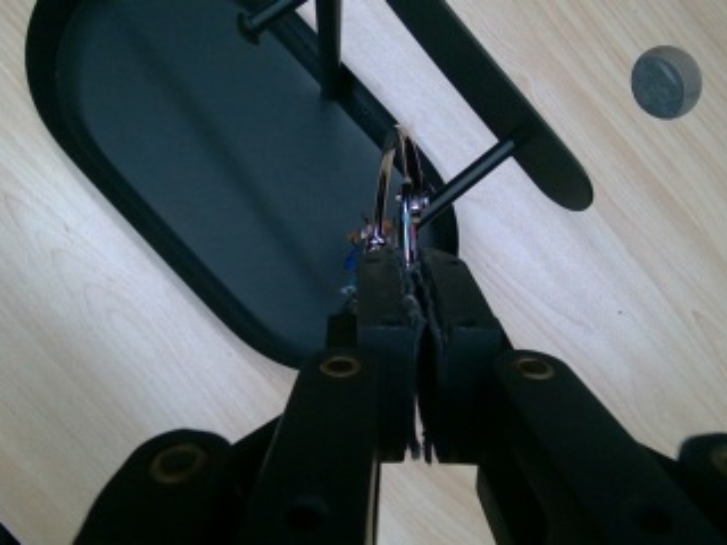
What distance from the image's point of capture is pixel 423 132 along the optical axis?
1.060ft

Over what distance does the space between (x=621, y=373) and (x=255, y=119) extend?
29.6cm

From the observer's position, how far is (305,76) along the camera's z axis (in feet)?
1.04

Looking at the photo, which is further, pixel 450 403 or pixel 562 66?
pixel 562 66

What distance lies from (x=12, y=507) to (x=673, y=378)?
0.44 m

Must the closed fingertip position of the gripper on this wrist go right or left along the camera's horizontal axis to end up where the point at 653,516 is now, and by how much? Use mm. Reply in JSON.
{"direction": "right", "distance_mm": 19}

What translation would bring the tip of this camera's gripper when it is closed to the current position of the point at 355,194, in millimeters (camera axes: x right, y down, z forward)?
(-15, -57, 207)

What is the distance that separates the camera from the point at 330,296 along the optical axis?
320mm

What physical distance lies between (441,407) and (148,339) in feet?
0.92

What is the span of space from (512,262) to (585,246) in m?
0.05

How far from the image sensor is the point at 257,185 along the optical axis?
317 mm

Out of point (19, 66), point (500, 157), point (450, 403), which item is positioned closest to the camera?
point (450, 403)

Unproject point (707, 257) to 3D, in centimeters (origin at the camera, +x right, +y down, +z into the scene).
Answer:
(23.6, -1.0, 33.4)

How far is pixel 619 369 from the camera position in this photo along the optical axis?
0.33 m

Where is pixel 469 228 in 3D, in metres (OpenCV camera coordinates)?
(0.070, -0.029, 0.326)

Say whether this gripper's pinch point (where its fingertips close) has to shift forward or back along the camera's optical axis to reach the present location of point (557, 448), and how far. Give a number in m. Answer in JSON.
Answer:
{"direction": "back", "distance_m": 0.056}

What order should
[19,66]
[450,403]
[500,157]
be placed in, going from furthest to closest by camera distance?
[19,66]
[500,157]
[450,403]

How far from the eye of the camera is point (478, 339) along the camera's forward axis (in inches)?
3.09

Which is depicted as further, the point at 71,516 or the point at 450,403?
the point at 71,516

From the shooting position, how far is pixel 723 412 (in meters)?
0.34

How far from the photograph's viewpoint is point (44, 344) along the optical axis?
1.028 feet

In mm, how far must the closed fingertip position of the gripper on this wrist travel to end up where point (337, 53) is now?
193

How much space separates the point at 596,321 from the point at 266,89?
266 millimetres

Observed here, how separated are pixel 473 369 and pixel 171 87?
30.4 cm

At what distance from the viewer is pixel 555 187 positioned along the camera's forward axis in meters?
0.13

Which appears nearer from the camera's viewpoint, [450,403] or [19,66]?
[450,403]

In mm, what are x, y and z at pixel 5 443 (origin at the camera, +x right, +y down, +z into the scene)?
(-227, 109, 313)
